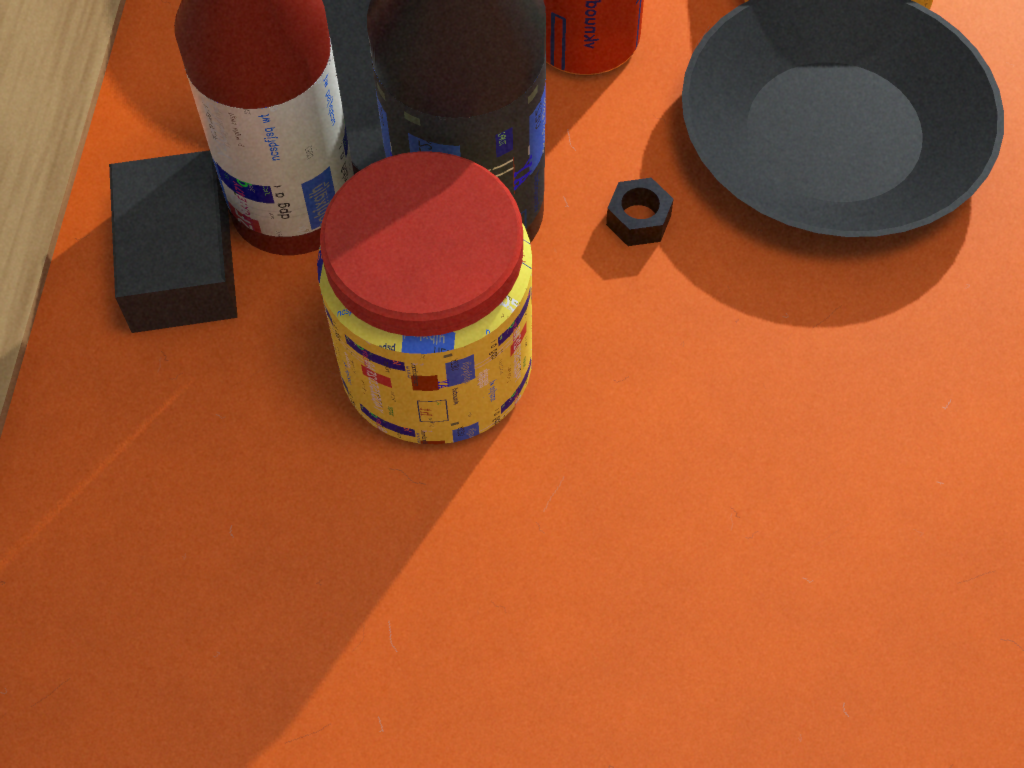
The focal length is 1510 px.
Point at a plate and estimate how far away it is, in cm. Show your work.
Position in the image: (843, 113)
Endpoints: (684, 118), (1003, 118)
Apparent size = 1003 − 684 = 319 px
True size ≈ 14.2 cm
Distance from the camera = focal length × true size / apparent size = 1510 × 14.2 / 319 = 67.2 cm
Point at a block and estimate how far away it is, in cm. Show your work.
Position in the image: (171, 242)
Endpoints: (163, 157), (178, 325)
Apparent size = √((178 − 163)² + (325 − 157)²) = 169 px
True size ≈ 7.4 cm
Distance from the camera = focal length × true size / apparent size = 1510 × 7.4 / 169 = 66.1 cm
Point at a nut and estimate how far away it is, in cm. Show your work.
Position in the image: (643, 197)
Endpoints: (626, 243), (652, 180)
Apparent size = √((652 − 626)² + (243 − 180)²) = 68 px
True size ≈ 3.1 cm
Distance from the camera = focal length × true size / apparent size = 1510 × 3.1 / 68 = 68.8 cm
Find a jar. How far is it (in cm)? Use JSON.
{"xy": [428, 296], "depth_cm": 54.0}
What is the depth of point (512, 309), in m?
0.560
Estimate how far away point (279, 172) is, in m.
0.616
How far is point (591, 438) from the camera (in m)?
0.625
